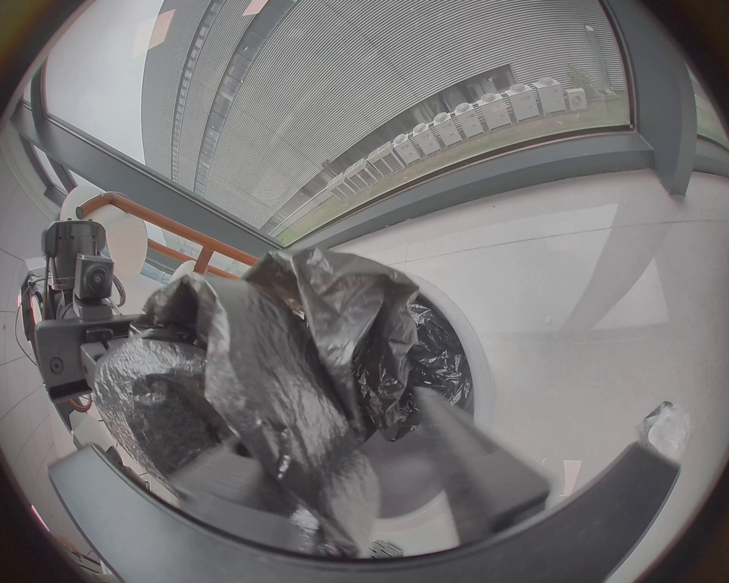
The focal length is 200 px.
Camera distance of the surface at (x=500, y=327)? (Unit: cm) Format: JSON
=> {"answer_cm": 29.0}
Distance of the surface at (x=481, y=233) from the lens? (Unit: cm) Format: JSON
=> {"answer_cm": 37.4}
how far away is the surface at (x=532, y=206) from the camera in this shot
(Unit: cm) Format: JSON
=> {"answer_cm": 30.6}
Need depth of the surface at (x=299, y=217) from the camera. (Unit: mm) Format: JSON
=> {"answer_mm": 802}
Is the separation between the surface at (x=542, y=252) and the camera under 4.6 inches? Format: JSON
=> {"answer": false}
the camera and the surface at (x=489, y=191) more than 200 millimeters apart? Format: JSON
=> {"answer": true}
